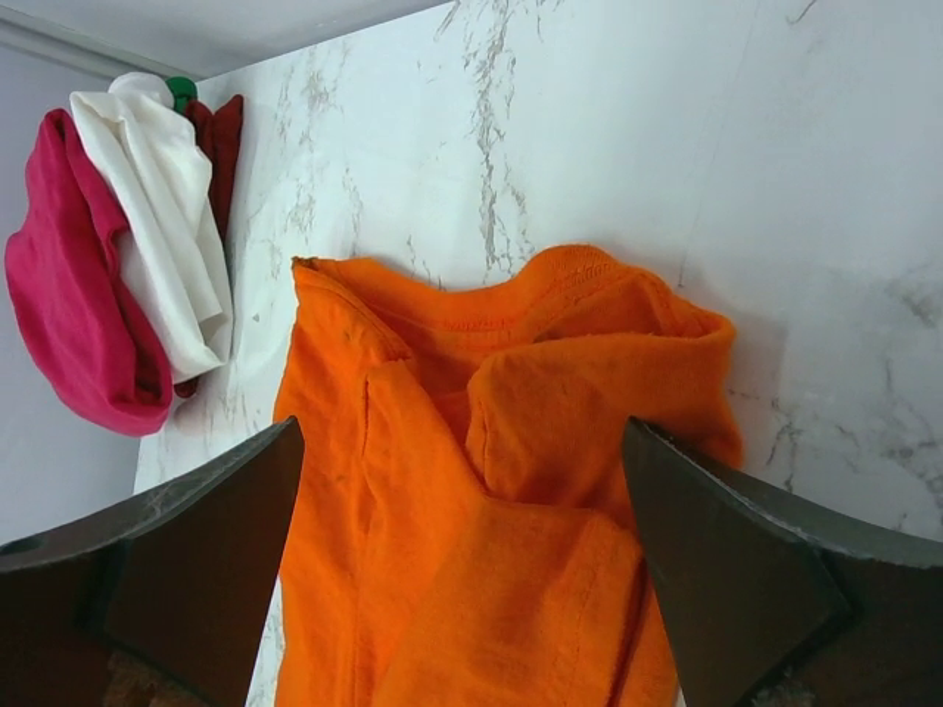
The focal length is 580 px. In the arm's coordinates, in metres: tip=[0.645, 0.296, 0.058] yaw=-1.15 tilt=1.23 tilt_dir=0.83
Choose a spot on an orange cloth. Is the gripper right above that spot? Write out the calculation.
Orange cloth: at (463, 567)
Where the gripper would land: (499, 436)
Error right in the image ≈ -0.015 m
Error up in the image ≈ -0.035 m
Image right, in the arm's axes = (cos(yaw), sin(yaw)) = (cos(-1.15), sin(-1.15)) = (0.408, -0.913)
Image up, in the arm's axes = (-sin(yaw), cos(yaw)) = (0.913, 0.408)
Move = error right * image right + error up * image up = -0.015 * (0.408, -0.913) + (-0.035) * (0.913, 0.408) = (-0.038, -0.001) m
Goal = tip + move = (0.645, 0.296) + (-0.038, -0.001) = (0.607, 0.295) m
Length of the move = sqrt((-0.038)^2 + (-0.001)^2) = 0.038 m
Lined up (within 0.02 m)? 0.038 >= 0.02, so no
